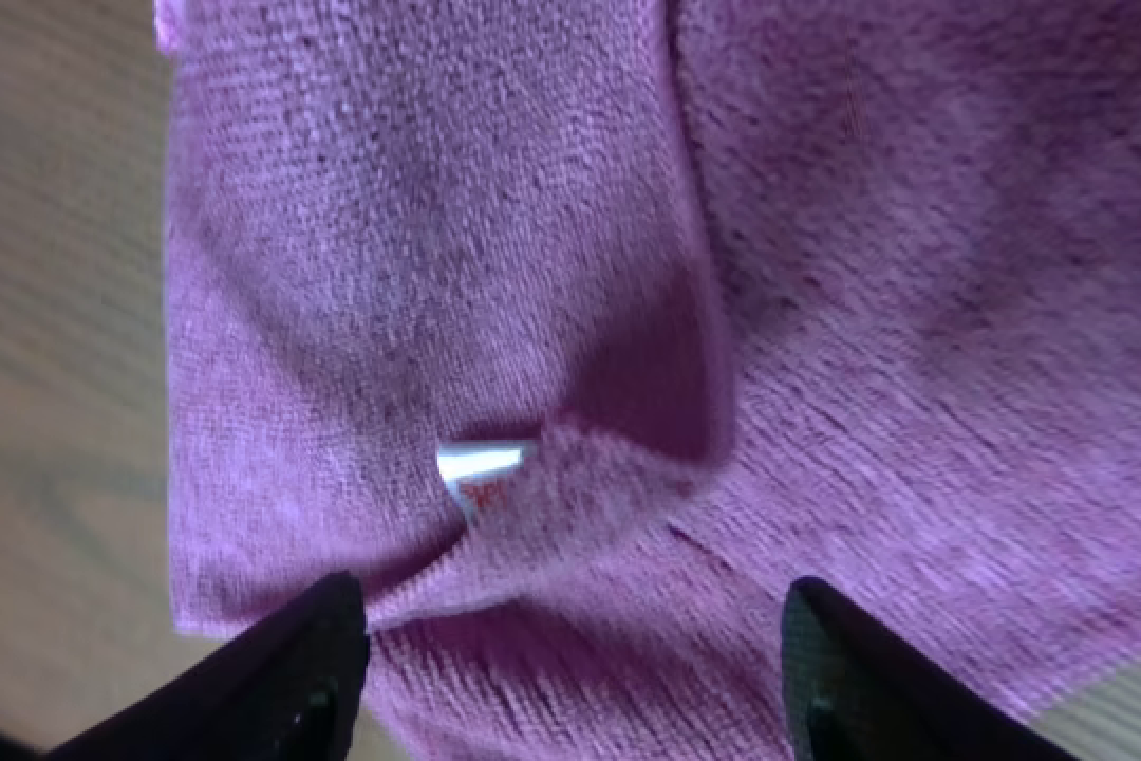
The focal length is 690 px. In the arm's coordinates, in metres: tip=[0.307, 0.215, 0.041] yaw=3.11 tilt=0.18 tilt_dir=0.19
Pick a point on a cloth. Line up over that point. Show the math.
Cloth: at (797, 252)
Going straight down, the gripper lands at: (616, 427)
Gap right in the picture ~ 0.031 m
Gap up in the picture ~ 0.040 m
Picture right, in the arm's axes = (cos(yaw), sin(yaw)) = (cos(3.11), sin(3.11)) = (-1.000, 0.032)
Picture up, in the arm's axes = (-sin(yaw), cos(yaw)) = (-0.032, -1.000)
Move = gap right * picture right + gap up * picture up = 0.031 * (-1.000, 0.032) + 0.040 * (-0.032, -1.000) = (-0.032, -0.039) m
New position = tip + move = (0.307, 0.215) + (-0.032, -0.039) = (0.275, 0.176) m
Distance to move = sqrt((-0.032)**2 + (-0.039)**2) = 0.050 m
Lined up to begin with (within 0.02 m)? 0.050 >= 0.02, so no
